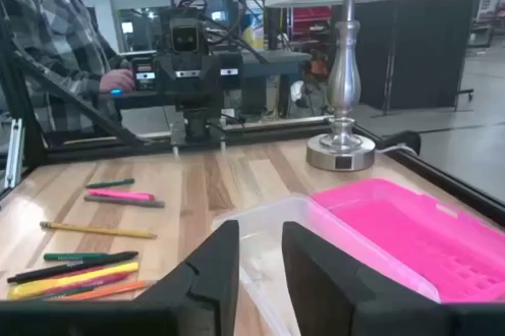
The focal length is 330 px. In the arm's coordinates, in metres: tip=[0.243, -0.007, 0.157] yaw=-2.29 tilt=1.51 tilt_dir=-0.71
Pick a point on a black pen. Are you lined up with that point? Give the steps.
Black pen: pixel (42, 274)
Where the gripper would land if lowered vertically: below the image
Error right in the image: about -0.232 m
Error up in the image: about 0.204 m
Image right, in the arm's axes = (cos(yaw), sin(yaw)) = (cos(-2.29), sin(-2.29)) = (-0.659, -0.752)
Image up, in the arm's axes = (-sin(yaw), cos(yaw)) = (0.752, -0.659)
Move = error right * image right + error up * image up = -0.232 * (-0.659, -0.752) + 0.204 * (0.752, -0.659) = (0.306, 0.040) m
Goal = tip + move = (0.243, -0.007) + (0.306, 0.040) = (0.549, 0.033) m
Distance to move = sqrt(0.306^2 + 0.040^2) = 0.309 m
Lined up (within 0.02 m)? 0.309 >= 0.02, so no
